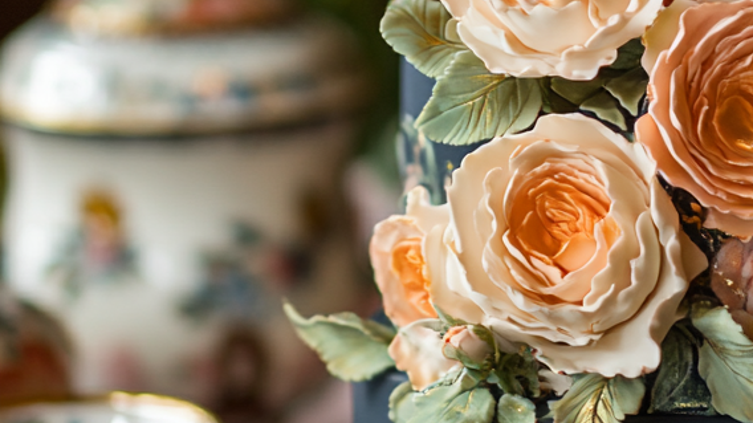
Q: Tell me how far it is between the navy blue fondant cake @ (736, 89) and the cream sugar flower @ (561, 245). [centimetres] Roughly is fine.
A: Estimated: 7 centimetres.
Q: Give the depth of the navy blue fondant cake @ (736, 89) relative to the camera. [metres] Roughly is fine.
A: Close to 0.78 metres.
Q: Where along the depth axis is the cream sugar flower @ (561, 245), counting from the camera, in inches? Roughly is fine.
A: Estimated at 31 inches.
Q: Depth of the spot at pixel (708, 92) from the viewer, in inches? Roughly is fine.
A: It's roughly 31 inches from the lens.
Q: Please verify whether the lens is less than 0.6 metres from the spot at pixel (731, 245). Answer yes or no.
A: no
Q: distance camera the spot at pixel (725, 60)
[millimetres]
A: Maybe 782 millimetres.
